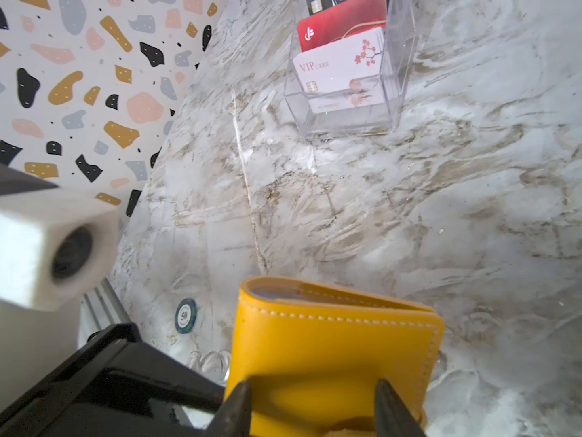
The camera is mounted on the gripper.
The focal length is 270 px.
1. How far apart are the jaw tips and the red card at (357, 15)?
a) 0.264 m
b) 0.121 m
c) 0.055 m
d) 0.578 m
a
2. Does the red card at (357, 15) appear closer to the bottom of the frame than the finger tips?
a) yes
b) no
b
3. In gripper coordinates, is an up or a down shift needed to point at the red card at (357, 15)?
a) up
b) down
a
